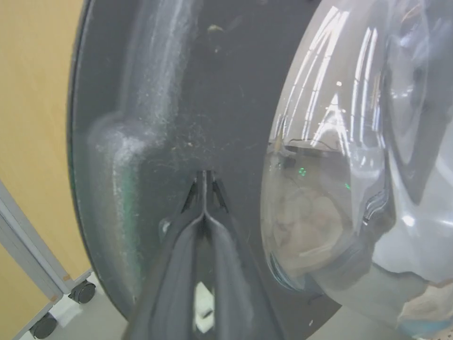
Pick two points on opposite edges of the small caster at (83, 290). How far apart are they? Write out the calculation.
True span ≈ 6.0 cm
Opposite edges: (77, 301), (89, 282)
Span in pixels = √((89 − 77)² + (301 − 282)²) = 22 px
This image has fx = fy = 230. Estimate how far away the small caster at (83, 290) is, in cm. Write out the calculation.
Depth = focal length × true span / span in pixels = 230 × 6.0 / 22 = 62.7 cm
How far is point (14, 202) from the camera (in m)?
0.451
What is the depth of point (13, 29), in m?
0.361
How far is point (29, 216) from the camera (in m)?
0.480
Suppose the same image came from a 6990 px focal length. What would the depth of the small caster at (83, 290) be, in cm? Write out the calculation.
Depth = focal length × true span / span in pixels = 6990 × 6.0 / 22 = 1906.4 cm
